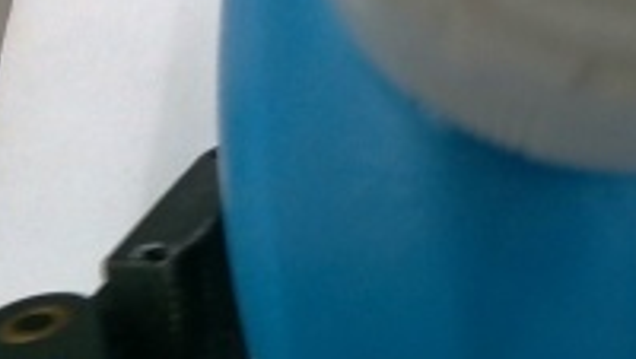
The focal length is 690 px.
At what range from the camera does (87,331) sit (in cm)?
7.3

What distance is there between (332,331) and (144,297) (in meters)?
0.021

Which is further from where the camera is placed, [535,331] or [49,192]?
[49,192]

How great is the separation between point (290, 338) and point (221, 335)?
14 mm

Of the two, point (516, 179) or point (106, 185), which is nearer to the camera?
point (516, 179)

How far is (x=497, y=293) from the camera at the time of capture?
64 millimetres

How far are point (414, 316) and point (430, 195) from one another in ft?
0.038

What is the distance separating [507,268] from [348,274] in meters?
0.015

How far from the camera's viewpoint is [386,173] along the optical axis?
0.068 metres

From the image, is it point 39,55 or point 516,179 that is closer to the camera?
point 516,179

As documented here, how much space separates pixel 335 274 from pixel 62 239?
0.178 m

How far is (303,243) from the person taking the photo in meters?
0.070

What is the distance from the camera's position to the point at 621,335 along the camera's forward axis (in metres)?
0.061

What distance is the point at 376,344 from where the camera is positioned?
66mm

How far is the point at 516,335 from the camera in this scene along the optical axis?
0.063 meters

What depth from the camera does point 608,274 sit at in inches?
2.44

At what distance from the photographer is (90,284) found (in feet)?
0.728

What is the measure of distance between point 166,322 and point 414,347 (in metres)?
0.026

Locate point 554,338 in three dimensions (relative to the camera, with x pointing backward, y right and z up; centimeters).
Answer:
(-6.2, 2.2, -1.5)

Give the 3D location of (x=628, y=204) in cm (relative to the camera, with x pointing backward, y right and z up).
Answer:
(-6.3, 3.0, -0.3)

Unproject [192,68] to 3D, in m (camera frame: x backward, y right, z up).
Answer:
(-0.235, -0.040, 0.037)
